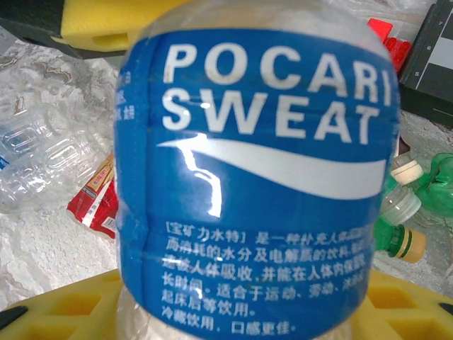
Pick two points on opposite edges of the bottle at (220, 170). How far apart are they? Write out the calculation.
Real size ≈ 5.7 cm
Edge pixels: (116, 170), (388, 170)
Size in the image = 388 - 116 = 272 px
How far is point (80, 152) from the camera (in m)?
0.345
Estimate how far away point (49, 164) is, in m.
0.322
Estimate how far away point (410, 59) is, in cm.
31.2
